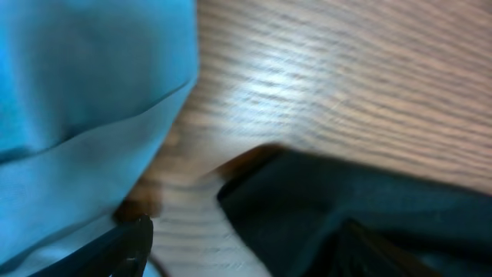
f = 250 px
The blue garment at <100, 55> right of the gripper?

No.

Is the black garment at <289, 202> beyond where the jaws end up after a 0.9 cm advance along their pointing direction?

Yes.

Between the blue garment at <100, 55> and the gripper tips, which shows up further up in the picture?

The blue garment at <100, 55>.

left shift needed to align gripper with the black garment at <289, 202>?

No.

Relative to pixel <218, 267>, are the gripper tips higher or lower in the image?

Higher.

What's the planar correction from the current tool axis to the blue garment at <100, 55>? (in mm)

Left 47 mm and up 61 mm.

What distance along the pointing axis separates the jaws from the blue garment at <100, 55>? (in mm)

13 mm.

